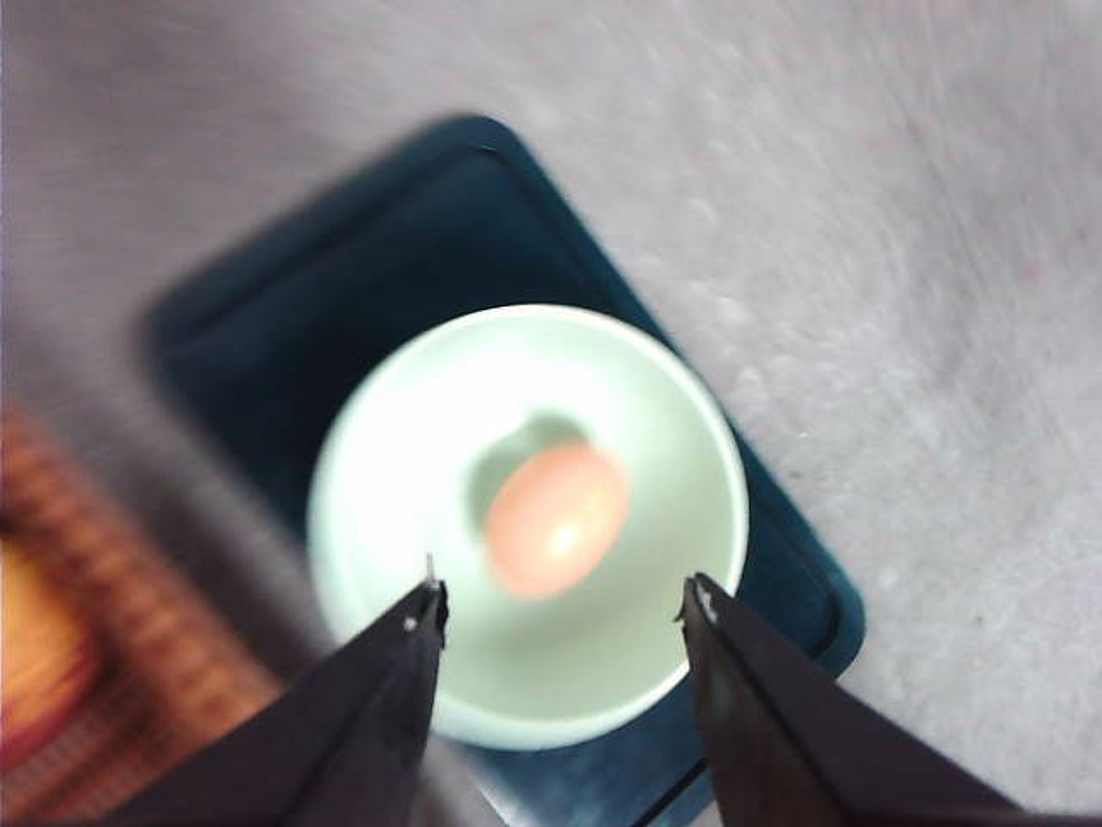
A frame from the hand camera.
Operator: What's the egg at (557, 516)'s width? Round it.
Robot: 6 cm.
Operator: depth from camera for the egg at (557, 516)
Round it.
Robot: 30 cm.
